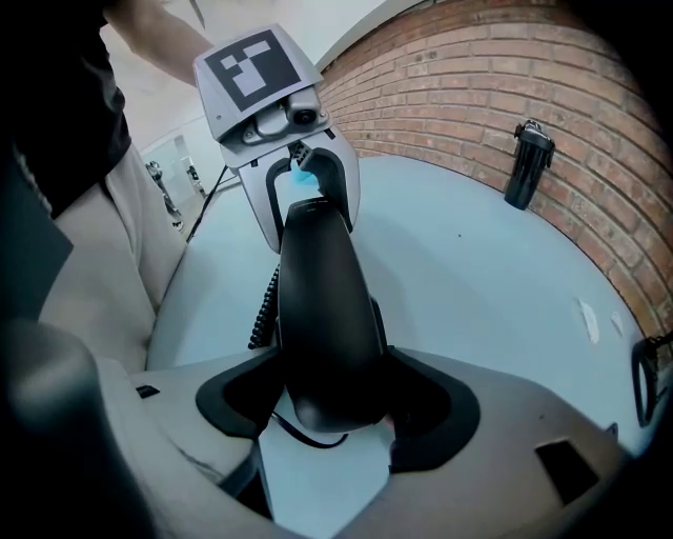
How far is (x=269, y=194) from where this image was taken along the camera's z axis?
129mm

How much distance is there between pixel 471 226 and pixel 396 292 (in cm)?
18.4

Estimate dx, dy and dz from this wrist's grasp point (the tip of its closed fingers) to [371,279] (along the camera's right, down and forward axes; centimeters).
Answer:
(3.9, -4.3, 4.4)

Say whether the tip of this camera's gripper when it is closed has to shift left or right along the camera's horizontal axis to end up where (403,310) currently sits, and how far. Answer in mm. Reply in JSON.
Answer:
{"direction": "right", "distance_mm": 61}

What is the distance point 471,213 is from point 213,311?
0.405 meters

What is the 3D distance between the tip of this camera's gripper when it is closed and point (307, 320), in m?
0.027

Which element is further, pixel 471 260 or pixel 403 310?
pixel 471 260

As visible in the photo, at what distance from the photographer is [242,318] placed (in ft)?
0.436

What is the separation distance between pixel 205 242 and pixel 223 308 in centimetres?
18.2

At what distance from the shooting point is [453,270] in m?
0.147

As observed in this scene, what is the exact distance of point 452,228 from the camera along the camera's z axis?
0.196 metres

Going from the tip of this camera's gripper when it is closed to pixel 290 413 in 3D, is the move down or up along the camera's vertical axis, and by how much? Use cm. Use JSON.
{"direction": "down", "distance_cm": 4.0}

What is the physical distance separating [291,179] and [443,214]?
41.4 centimetres

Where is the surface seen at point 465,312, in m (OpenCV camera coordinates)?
(0.110, 0.037, 0.114)

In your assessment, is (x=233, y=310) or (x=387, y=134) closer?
(x=233, y=310)

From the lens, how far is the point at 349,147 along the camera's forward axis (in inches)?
5.35

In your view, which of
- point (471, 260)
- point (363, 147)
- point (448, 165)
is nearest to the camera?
point (471, 260)

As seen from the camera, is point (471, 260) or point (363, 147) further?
point (363, 147)

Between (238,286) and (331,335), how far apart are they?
12.9 centimetres

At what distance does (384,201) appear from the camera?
26.7 centimetres

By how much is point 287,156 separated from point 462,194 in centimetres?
37.2

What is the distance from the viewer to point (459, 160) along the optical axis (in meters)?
0.399

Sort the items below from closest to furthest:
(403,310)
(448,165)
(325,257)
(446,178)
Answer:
1. (325,257)
2. (403,310)
3. (446,178)
4. (448,165)

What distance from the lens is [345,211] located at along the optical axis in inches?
6.27

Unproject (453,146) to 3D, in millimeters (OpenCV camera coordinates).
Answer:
(393, -417, 391)

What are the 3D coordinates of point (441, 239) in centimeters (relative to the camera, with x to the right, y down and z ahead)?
(13.2, -3.9, 18.2)

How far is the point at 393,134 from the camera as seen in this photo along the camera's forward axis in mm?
595
